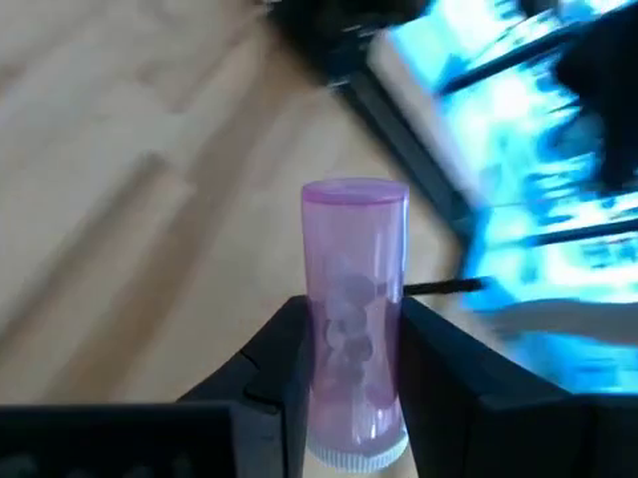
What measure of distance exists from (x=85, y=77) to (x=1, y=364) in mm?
199

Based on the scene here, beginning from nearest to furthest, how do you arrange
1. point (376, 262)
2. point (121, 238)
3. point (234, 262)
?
point (376, 262), point (121, 238), point (234, 262)

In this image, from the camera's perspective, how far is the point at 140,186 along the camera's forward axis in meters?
0.320

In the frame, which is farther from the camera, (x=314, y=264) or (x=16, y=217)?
(x=16, y=217)

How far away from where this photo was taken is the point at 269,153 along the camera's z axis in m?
0.414

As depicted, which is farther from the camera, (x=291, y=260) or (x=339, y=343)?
(x=291, y=260)

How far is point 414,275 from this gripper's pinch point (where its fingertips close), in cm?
45.2

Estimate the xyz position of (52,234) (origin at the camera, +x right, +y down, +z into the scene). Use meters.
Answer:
(-0.173, -0.003, 0.274)

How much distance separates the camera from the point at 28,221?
266 mm

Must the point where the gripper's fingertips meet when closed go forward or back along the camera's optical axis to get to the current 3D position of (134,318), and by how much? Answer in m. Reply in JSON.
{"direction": "forward", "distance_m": 0.193}

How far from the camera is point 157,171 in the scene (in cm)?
33.2

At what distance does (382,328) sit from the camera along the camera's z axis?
0.101m

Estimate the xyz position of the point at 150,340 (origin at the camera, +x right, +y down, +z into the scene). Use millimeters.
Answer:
(-121, 73, 307)

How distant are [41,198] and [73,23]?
133 mm

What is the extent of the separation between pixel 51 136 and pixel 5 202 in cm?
5.4

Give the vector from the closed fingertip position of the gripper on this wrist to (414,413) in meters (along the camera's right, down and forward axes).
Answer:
(0.010, 0.016, -0.025)

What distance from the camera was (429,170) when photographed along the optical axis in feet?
1.955

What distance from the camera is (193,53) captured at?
372mm

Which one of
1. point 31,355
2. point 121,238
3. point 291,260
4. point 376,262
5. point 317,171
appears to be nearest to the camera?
point 376,262

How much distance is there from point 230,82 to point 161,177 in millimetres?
121

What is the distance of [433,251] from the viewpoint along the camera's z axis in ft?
1.925

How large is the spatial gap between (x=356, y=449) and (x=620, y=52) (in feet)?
0.771

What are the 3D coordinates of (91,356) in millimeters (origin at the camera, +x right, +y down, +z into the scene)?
(-150, 77, 278)

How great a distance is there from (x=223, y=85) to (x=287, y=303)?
0.337 meters

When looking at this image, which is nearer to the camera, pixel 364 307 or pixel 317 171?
pixel 364 307

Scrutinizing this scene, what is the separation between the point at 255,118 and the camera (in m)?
0.409

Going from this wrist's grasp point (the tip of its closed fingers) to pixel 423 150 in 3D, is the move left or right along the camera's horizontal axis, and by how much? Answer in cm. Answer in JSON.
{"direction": "right", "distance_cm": 13.3}
